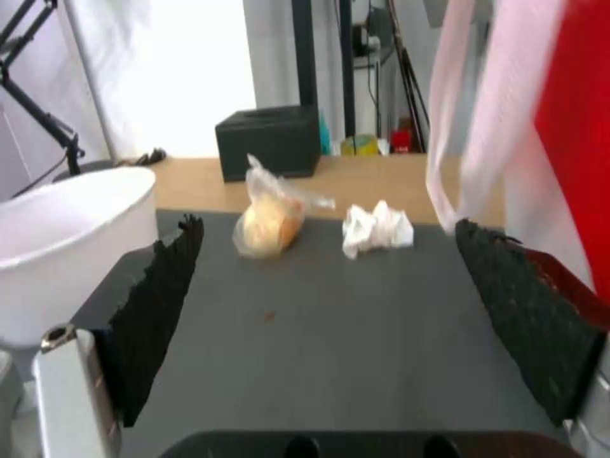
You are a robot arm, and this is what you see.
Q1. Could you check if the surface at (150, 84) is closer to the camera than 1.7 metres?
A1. yes

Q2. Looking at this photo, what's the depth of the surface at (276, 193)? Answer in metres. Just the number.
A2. 0.422

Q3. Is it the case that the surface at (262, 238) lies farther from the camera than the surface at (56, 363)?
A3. yes

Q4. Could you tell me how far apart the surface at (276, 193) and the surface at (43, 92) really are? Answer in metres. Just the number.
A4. 0.991

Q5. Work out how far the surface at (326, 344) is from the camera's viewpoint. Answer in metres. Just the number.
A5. 0.305

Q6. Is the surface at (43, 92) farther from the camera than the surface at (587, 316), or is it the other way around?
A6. surface at (43, 92)

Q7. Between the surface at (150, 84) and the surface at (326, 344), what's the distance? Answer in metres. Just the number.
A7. 0.818

